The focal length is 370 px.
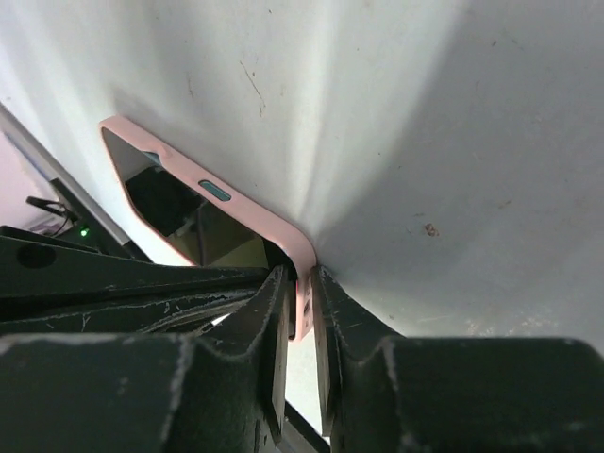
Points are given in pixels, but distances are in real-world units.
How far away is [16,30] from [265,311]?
0.30 meters

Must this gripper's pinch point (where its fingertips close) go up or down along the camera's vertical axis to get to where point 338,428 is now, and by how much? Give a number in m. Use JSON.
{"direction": "down", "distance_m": 0.022}

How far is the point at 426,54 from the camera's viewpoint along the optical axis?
2.93 inches

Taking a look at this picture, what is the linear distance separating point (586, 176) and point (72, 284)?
0.13 metres

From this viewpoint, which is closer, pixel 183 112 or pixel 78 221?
pixel 183 112

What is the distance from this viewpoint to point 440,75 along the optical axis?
0.245 feet

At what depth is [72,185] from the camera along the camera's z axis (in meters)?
0.43

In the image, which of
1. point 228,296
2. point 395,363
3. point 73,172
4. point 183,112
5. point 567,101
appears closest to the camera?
point 395,363

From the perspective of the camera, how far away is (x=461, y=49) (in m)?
0.07

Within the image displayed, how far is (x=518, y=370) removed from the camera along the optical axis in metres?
0.03

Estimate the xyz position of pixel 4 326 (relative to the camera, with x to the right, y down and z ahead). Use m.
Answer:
(-0.082, 0.026, 0.099)

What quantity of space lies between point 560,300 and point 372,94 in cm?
6.5

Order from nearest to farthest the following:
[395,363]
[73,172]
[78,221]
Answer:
1. [395,363]
2. [73,172]
3. [78,221]

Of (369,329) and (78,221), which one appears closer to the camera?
(369,329)

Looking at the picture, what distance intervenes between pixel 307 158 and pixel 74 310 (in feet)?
0.28

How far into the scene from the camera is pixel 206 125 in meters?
0.15

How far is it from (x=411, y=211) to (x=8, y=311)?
0.378 ft

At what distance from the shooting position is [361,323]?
8.6 centimetres

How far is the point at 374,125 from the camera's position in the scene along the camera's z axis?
0.305 ft

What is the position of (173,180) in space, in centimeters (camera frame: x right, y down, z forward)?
(-6.4, -2.3, 17.6)

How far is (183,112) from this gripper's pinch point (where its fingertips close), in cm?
8.5

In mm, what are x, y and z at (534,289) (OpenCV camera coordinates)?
(54, 14, 87)

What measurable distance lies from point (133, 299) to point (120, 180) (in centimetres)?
12.1

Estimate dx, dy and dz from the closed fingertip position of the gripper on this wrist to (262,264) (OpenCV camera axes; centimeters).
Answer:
(-1.8, -0.1, 1.1)

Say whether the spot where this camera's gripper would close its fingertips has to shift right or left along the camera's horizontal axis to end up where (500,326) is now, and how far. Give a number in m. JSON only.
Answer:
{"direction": "right", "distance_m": 0.054}

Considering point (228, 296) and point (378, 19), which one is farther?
point (228, 296)

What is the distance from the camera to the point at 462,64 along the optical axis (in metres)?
0.07
